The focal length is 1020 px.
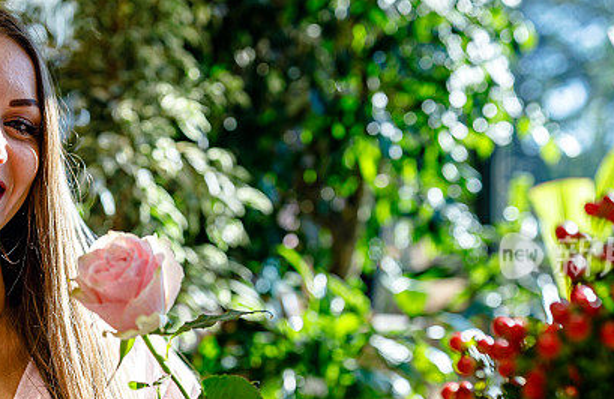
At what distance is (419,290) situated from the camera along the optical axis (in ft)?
9.96

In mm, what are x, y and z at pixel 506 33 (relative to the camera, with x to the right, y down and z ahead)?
(611, -508, 3239)

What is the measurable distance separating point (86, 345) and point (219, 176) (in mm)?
1343

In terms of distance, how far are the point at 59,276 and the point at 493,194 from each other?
2673 mm

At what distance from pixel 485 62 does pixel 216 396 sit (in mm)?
2462

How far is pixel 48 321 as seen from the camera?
140cm

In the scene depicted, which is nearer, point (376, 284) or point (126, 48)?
point (126, 48)

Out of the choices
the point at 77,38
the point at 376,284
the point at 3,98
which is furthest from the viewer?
the point at 376,284

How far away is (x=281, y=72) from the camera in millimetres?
3132

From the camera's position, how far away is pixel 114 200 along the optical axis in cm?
253

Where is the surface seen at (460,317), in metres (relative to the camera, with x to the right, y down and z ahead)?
(0.44, 0.34, 3.01)

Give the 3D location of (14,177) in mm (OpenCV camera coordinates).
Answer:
(-382, -29, 1320)

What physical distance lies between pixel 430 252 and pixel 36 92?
238cm

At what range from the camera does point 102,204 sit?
2.44m

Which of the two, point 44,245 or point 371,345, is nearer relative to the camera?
point 44,245

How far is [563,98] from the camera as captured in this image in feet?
11.2

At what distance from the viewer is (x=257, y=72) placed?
318cm

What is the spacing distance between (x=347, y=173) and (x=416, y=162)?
22cm

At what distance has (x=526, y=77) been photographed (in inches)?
139

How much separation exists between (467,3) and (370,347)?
44.3 inches

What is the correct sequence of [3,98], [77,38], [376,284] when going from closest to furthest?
1. [3,98]
2. [77,38]
3. [376,284]

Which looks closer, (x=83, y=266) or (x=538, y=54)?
(x=83, y=266)

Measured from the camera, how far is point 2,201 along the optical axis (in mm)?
1303
